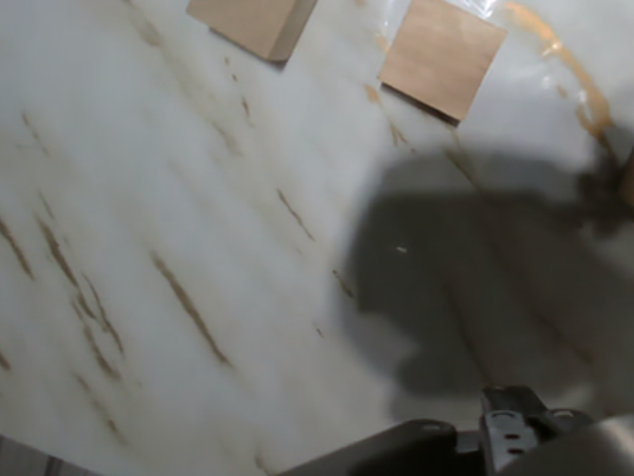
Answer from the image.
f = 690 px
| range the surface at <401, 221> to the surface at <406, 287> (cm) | 4.2 |
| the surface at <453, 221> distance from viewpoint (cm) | 41.2 |
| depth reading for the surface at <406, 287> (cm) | 42.8 |
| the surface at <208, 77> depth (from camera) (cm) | 41.8 |
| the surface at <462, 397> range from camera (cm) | 44.0 |
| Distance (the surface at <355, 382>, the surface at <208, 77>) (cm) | 21.2 |
